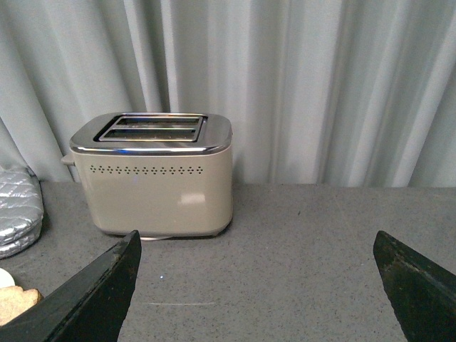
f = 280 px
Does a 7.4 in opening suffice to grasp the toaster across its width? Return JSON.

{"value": false}

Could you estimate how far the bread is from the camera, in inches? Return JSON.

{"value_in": 14.6}

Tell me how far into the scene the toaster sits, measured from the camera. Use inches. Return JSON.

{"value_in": 16.6}

